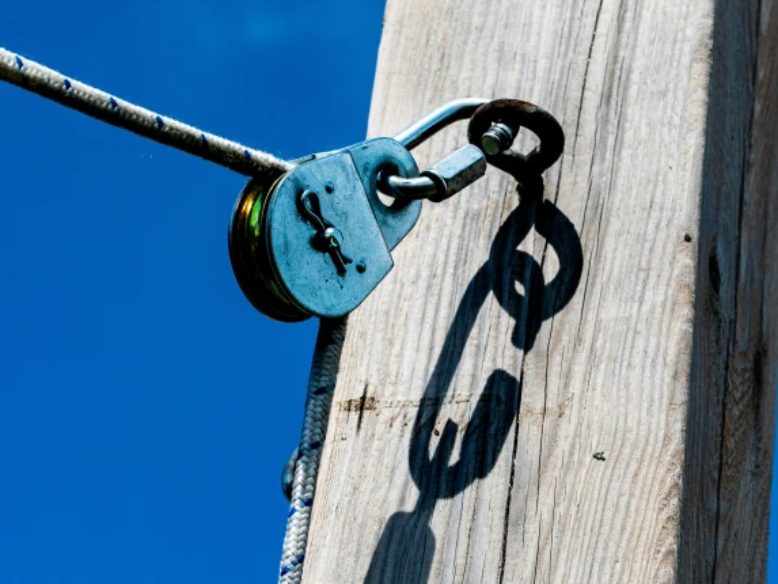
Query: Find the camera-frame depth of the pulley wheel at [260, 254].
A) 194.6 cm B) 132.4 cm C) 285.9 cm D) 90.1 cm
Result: D
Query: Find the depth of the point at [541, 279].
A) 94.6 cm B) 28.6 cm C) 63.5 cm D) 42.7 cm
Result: A
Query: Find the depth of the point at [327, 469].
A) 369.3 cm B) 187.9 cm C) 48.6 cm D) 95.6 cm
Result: D
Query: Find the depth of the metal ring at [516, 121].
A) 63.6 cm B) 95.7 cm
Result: B
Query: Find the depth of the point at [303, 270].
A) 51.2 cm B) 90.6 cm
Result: B
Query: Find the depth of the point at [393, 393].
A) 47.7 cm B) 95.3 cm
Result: B
